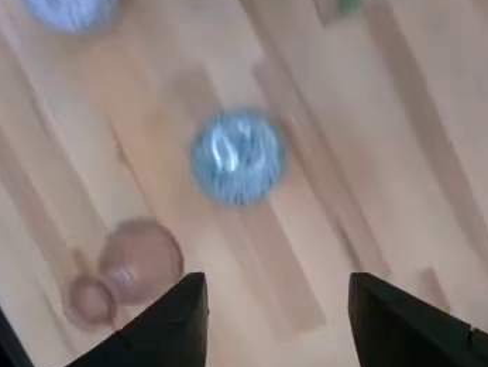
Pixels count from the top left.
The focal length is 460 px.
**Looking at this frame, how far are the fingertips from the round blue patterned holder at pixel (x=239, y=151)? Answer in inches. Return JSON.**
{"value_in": 7.8}

